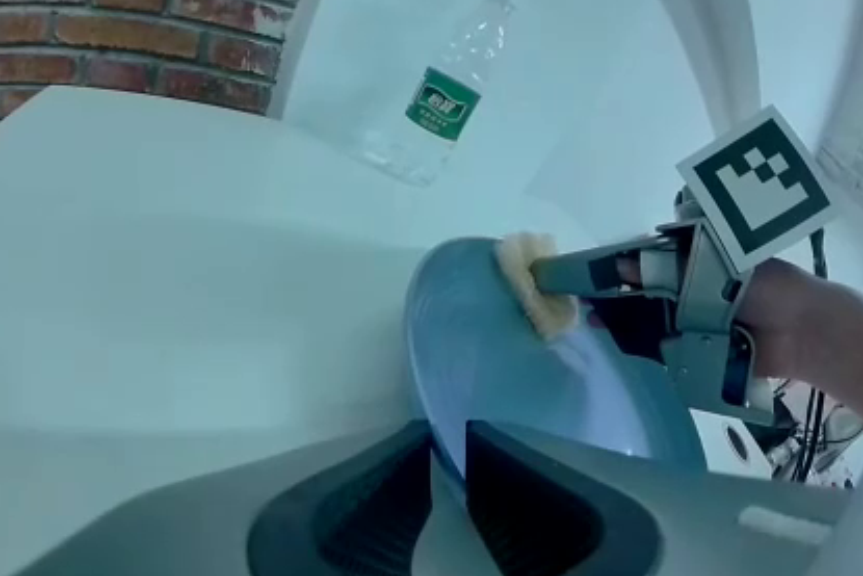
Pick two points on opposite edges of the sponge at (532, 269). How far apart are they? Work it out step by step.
Real size ≈ 8.5 cm
Edge pixels: (518, 233), (558, 338)
Size in the image = √((558 - 518)² + (338 - 233)²) = 112 px
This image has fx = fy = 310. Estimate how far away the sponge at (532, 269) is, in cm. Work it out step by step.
Depth = focal length × real size / size in the image = 310 × 8.5 / 112 = 23.5 cm
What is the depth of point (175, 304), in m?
0.119
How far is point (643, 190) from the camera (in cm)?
116.8
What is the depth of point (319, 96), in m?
0.306
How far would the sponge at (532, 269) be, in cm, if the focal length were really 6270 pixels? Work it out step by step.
Depth = focal length × real size / size in the image = 6270 × 8.5 / 112 = 475.8 cm
